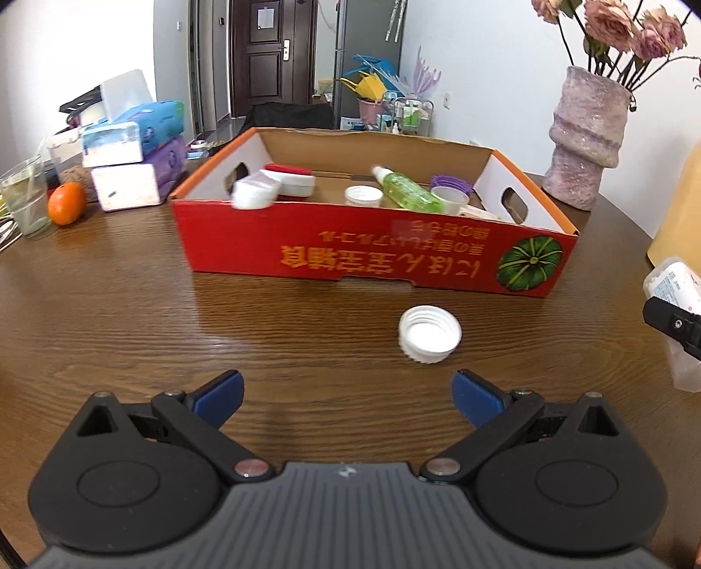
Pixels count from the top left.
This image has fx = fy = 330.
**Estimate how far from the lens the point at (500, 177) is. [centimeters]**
36.2

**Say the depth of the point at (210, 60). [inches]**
113.2

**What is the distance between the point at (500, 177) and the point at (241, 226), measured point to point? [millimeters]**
314

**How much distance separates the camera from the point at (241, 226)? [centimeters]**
22.7

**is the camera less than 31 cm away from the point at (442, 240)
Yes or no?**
Yes

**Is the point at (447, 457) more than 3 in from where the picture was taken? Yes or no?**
No

